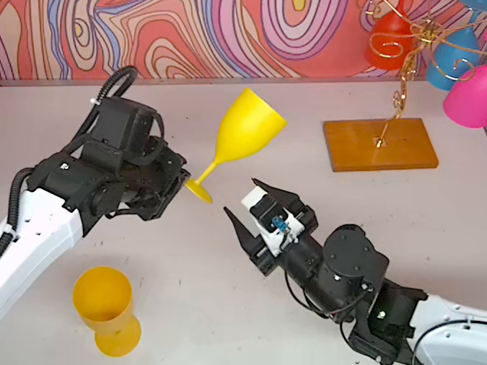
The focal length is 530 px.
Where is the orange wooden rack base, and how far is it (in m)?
(384, 143), 1.103 m
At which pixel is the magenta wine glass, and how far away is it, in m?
(464, 105), 0.935 m
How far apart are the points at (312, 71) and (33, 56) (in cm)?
65.4
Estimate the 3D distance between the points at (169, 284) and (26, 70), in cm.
63.4
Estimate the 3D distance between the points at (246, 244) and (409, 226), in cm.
46.5
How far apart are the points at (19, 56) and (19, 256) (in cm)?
83.9
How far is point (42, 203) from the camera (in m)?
0.52
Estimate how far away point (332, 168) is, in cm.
108.4
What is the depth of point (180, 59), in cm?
124.2
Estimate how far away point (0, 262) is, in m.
0.47
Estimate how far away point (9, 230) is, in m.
0.48
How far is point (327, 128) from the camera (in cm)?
115.6
